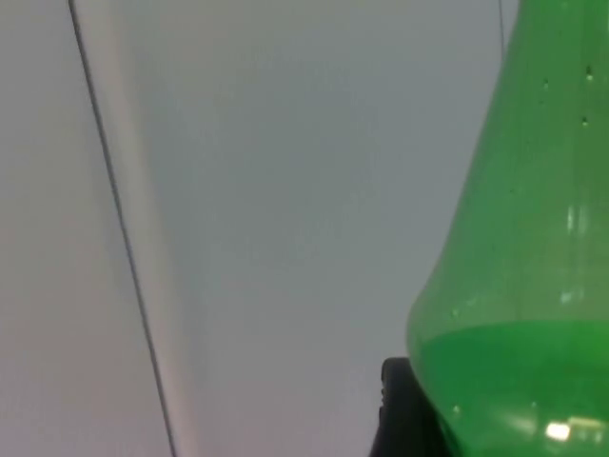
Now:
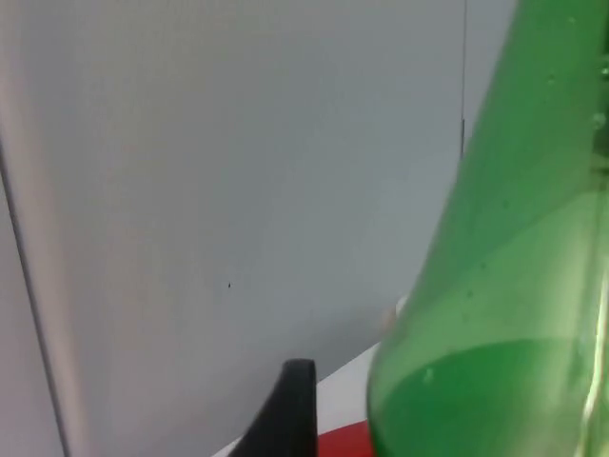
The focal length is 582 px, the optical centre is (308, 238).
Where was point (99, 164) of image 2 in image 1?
[234, 425]
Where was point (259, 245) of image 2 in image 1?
[346, 442]
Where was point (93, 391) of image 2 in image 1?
out of view
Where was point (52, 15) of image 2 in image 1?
[205, 347]
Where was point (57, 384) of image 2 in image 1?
out of view
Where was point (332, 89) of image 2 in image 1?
[397, 314]
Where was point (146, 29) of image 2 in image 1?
[261, 331]
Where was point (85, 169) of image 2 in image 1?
[225, 432]
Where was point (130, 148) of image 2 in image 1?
[253, 407]
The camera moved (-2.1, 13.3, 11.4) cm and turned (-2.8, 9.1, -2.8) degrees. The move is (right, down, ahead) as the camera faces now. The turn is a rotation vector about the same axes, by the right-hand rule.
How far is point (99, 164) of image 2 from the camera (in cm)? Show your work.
Same point in image 1: (234, 425)
Lens distortion: small
Without the rotation = (234, 425) rotated by (2.8, -9.1, 2.8) degrees = (130, 394)
Disparity in y = 394 - 164 = 230 px
Pixels from centre = 394 - 238 = 156 px
Depth = (focal length · move down - pixels from centre · move ahead) / disparity = (582 · 13.3 - 156 · 11.4) / 230 = (7740.6 - 1778.4) / 230 = 5962.2 / 230 = 25.9 cm
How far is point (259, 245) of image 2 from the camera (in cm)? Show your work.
Same point in image 1: (346, 442)
Lens distortion: small
Without the rotation = (346, 442) rotated by (2.8, -9.1, 2.8) degrees = (244, 411)
Disparity in y = 411 - 245 = 166 px
Pixels from centre = 411 - 238 = 173 px
Depth = (focal length · move down - pixels from centre · move ahead) / disparity = (582 · 13.3 - 173 · 11.4) / 166 = (7740.6 - 1972.2) / 166 = 5768.4 / 166 = 34.7 cm
